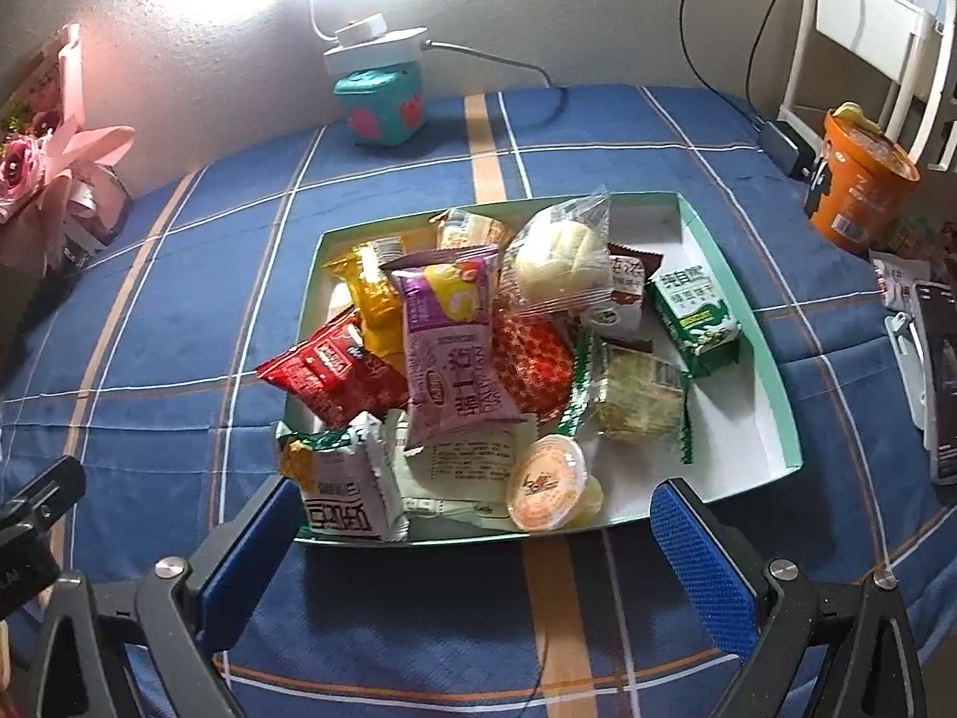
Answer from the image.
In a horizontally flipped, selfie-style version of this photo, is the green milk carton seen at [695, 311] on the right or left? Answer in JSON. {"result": "left"}
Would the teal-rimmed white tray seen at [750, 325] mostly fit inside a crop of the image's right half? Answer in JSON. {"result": "yes"}
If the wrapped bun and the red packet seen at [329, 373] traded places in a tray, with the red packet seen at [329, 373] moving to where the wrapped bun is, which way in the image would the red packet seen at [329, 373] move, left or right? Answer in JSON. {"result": "right"}
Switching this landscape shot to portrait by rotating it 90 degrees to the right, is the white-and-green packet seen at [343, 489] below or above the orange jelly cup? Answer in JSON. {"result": "above"}
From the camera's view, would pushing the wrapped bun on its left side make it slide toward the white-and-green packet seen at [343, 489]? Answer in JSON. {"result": "no"}
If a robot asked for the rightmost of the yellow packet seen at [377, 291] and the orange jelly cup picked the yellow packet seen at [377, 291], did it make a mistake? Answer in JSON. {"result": "yes"}
